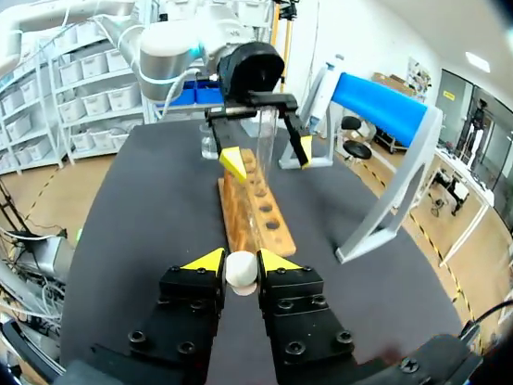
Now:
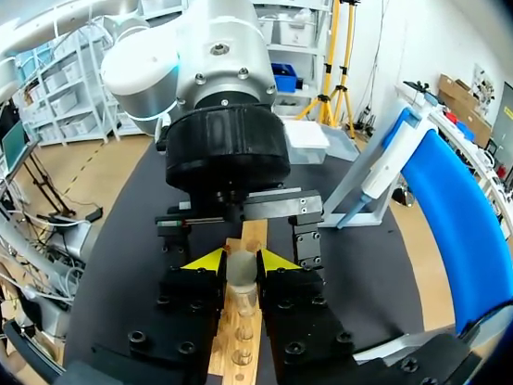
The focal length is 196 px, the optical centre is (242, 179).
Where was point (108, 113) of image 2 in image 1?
[63, 136]
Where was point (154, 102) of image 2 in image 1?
[172, 69]
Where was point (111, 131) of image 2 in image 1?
[65, 155]
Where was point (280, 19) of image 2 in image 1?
hidden
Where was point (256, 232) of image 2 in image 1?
[245, 155]
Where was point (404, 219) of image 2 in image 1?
hidden
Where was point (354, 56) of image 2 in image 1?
[290, 66]
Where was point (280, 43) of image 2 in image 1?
hidden
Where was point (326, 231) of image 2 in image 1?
[291, 170]
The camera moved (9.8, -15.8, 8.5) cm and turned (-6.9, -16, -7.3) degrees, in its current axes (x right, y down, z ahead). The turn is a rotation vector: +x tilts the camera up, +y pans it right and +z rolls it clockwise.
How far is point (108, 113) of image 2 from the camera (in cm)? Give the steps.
Same point in image 1: (63, 136)
Lens distortion: too large to triangulate
Depth ~ 185.2 cm
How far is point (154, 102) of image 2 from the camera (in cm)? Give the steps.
Same point in image 1: (172, 69)
Lens distortion: too large to triangulate
Depth ~ 21.7 cm
